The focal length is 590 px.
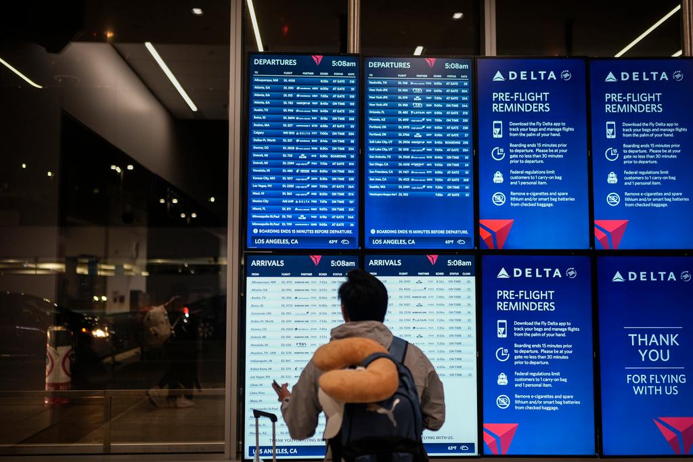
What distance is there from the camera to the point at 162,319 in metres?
7.10

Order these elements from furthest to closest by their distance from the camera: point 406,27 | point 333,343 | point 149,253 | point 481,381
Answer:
point 149,253, point 406,27, point 481,381, point 333,343

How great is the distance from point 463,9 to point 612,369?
329 cm

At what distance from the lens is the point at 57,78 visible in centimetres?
612

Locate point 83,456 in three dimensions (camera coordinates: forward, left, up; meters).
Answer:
(5.15, 2.29, -1.97)

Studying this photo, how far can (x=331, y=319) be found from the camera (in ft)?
14.8

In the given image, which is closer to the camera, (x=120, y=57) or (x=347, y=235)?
(x=347, y=235)

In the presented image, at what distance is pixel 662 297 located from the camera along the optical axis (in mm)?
4574

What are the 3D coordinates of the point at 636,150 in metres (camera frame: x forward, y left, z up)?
(4.68, -2.30, 0.64)

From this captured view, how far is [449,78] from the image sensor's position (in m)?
4.68

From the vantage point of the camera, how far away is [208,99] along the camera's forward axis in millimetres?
6105

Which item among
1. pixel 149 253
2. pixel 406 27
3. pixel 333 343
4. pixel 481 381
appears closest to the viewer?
pixel 333 343

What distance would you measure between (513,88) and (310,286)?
2258 mm

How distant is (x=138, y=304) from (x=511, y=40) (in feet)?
16.8

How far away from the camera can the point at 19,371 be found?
5.98m

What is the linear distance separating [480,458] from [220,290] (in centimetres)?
365

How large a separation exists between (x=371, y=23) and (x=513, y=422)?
3.55m

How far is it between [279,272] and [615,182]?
2.73 meters

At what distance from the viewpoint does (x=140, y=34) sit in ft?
18.5

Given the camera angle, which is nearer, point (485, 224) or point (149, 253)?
point (485, 224)

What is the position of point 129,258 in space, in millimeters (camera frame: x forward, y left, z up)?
(7371, 2709, -347)

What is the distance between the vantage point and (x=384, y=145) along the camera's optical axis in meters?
4.64

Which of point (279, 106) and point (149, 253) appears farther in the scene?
point (149, 253)
